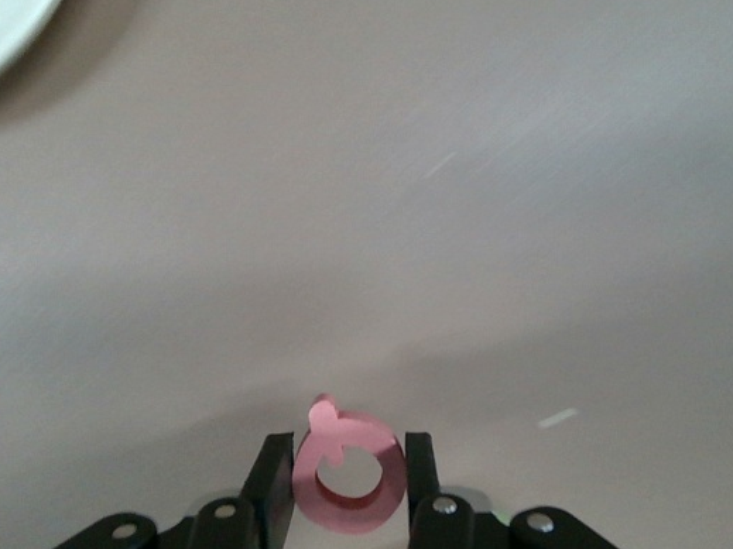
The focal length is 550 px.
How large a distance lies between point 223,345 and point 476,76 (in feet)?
0.47

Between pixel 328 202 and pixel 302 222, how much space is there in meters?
0.01

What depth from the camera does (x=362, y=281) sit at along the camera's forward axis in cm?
21.3

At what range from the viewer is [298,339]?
214 mm

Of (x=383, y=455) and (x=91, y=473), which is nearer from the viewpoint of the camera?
(x=383, y=455)

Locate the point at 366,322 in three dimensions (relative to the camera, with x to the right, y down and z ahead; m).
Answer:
(0.000, 0.019, 0.214)

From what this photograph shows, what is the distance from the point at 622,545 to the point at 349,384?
13.4cm

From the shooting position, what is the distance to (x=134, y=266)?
209 millimetres

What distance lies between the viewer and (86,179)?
8.10 inches

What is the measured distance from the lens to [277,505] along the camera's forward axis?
137 mm

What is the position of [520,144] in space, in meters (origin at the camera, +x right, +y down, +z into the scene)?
(0.060, -0.051, 0.211)

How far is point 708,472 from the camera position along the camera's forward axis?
0.739ft

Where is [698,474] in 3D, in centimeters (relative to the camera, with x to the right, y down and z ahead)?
(14.0, 8.4, 22.5)

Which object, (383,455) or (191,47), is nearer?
(383,455)

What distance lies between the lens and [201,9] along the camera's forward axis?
20.2 centimetres

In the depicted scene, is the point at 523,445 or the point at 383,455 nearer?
the point at 383,455

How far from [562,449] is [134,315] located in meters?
0.18

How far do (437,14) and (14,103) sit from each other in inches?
6.33

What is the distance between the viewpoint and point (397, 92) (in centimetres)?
20.7

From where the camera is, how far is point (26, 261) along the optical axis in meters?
0.21

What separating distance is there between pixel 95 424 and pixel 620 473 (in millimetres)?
212
